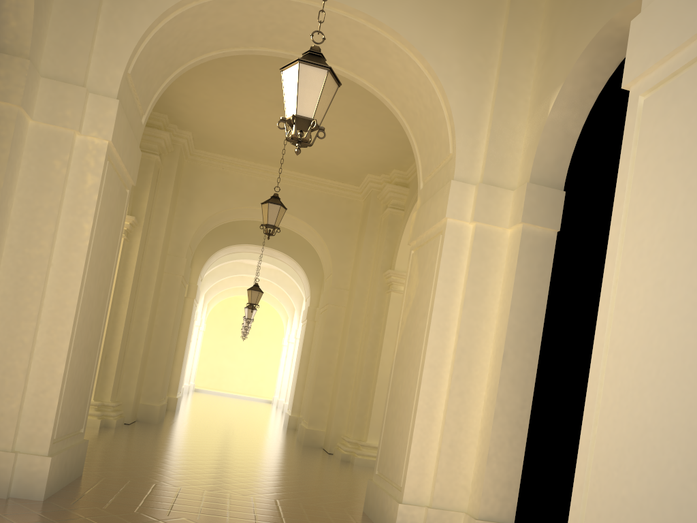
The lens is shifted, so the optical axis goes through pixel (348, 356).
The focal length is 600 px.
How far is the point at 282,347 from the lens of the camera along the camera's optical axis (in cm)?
3587

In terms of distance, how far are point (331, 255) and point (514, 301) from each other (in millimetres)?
9177

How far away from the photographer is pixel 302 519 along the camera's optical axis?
672 centimetres

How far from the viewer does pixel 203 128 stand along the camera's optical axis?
42.4 feet

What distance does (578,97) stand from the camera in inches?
239

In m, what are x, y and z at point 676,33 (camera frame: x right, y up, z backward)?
(1.73, 1.70, -3.14)

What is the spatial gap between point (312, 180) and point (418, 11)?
8.38 metres

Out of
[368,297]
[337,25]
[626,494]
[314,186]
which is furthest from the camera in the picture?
[314,186]

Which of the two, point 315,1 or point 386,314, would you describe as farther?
point 386,314

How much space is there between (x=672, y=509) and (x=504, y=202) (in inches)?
181

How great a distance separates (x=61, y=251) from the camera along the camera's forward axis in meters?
5.83

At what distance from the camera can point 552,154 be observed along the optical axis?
20.8ft

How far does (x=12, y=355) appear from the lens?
5.63 m

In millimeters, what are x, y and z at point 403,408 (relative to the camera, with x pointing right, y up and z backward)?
(643, -605, -6992)

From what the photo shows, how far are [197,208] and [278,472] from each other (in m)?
7.59

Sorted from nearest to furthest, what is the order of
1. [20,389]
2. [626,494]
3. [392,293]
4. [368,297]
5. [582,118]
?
[626,494] → [20,389] → [582,118] → [392,293] → [368,297]

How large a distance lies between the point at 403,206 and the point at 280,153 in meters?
3.05

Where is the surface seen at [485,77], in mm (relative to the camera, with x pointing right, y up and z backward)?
(1545, 3145, -6715)

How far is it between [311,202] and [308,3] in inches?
330

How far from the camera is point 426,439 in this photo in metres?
6.48

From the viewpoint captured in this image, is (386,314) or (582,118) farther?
(386,314)

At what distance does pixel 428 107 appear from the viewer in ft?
23.4

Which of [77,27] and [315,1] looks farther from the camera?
[315,1]
